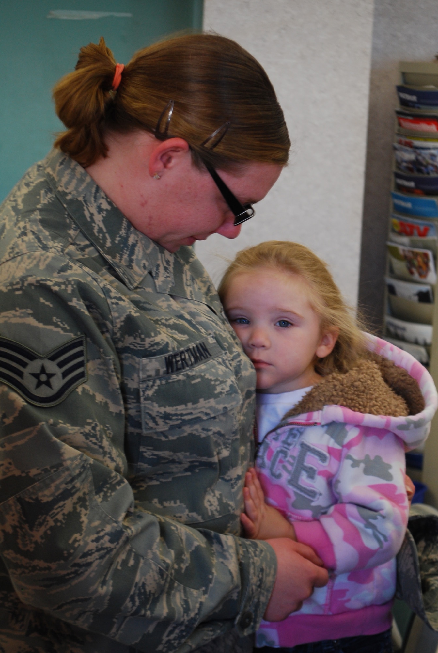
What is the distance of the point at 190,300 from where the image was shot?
121 centimetres

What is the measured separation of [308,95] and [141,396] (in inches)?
88.2

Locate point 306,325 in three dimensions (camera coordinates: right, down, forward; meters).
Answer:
(0.21, 0.00, 1.46)

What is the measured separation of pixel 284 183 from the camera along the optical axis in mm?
2895

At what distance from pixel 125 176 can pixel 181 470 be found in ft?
1.81

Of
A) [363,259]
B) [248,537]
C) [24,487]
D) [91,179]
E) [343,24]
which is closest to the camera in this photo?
[24,487]

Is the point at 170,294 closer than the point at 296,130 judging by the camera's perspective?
Yes

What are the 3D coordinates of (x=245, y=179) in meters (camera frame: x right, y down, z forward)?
(0.05, -0.28, 1.15)

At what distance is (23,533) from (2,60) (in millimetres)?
2739

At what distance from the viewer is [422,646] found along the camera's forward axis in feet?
4.59

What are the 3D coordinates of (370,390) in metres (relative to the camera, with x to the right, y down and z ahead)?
(0.36, 0.15, 1.41)

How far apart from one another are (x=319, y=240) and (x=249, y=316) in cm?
160

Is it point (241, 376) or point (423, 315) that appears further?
point (423, 315)

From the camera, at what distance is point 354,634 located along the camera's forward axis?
4.55ft

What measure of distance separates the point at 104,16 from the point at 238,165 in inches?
93.8

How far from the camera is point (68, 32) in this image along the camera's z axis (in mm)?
3010

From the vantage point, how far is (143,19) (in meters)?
3.07

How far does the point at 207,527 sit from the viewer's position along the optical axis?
1150 mm

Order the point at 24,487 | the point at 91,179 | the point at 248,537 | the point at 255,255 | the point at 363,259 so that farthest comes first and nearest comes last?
the point at 363,259 > the point at 255,255 > the point at 248,537 > the point at 91,179 > the point at 24,487

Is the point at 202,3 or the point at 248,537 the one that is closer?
the point at 248,537

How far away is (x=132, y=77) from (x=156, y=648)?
3.31ft

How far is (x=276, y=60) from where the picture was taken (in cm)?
278

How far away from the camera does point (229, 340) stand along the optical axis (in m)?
1.23
